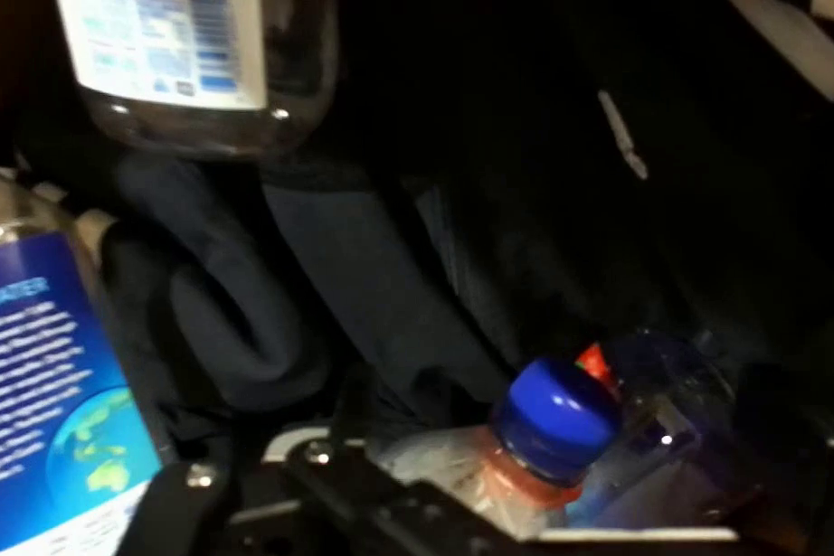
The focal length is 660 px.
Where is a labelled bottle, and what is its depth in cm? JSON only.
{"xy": [206, 73], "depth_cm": 15.5}
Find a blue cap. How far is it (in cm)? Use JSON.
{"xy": [556, 417], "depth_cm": 17.7}
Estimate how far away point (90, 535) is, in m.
0.19
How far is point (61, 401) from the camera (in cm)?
18.1
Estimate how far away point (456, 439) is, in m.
0.19
